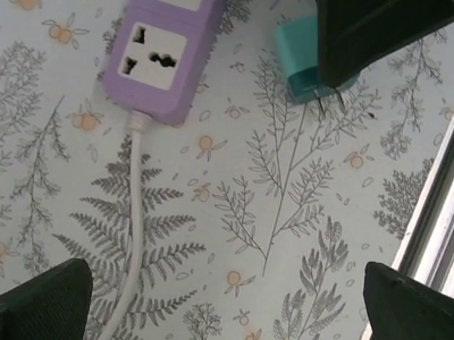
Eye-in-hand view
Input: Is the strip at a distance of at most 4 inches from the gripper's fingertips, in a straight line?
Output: Nope.
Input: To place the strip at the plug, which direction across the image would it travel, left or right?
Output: Right.
